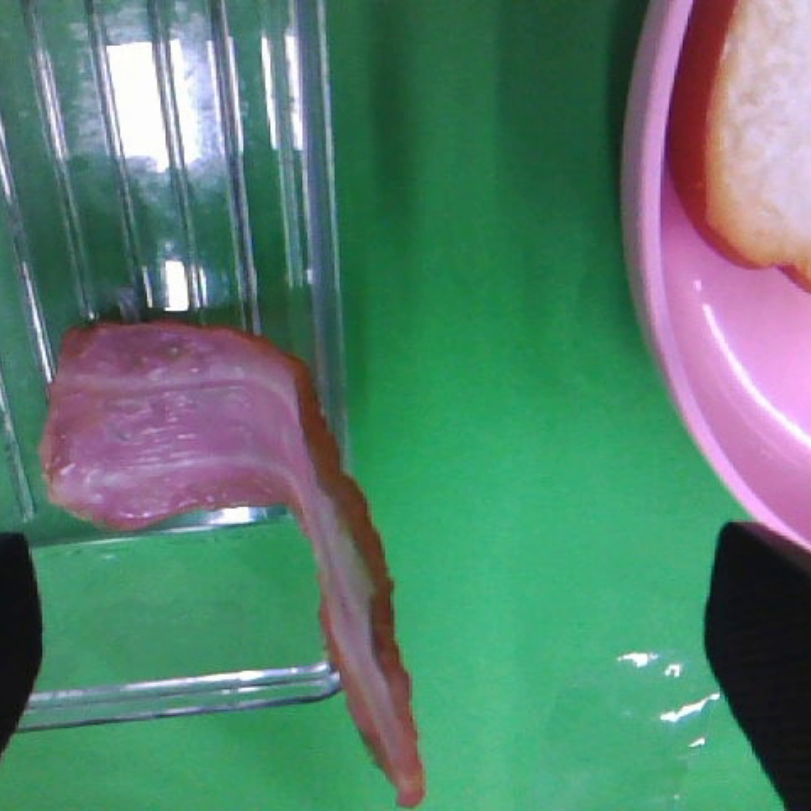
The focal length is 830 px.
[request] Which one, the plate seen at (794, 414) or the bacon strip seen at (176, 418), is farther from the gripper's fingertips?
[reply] the plate
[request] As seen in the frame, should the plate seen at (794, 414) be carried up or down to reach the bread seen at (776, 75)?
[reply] up
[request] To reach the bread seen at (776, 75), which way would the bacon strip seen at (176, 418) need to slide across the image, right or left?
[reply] right
